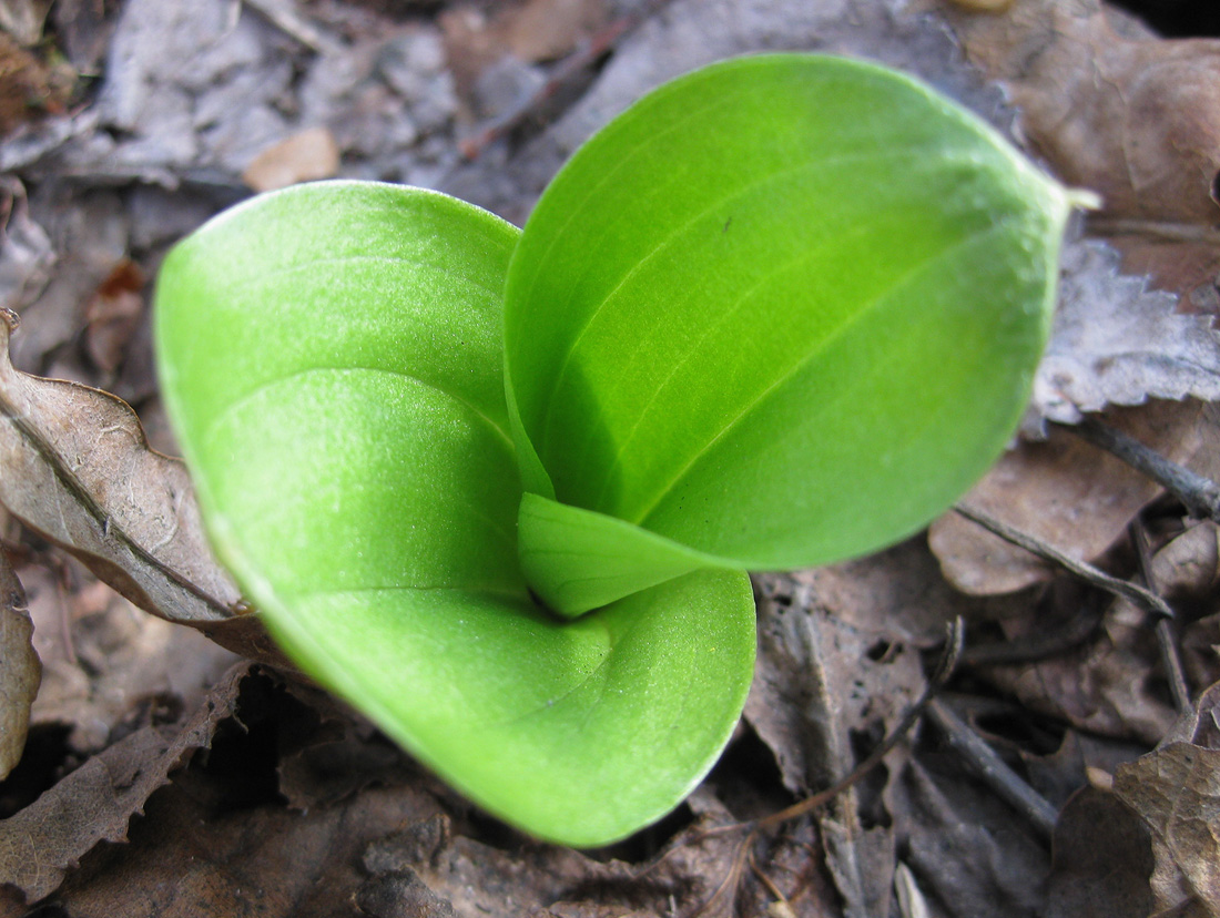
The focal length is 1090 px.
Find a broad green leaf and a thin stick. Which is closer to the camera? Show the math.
Broad green leaf: at (425, 510), depth ~ 8.5 cm
Thin stick: at (1068, 562), depth ~ 11.1 cm
Comparison: 8.5 < 11.1
Closer: broad green leaf
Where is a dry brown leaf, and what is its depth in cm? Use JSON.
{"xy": [1058, 500], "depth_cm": 12.0}
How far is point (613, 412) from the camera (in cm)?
9.1
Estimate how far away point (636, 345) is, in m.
0.09
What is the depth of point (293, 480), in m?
0.07
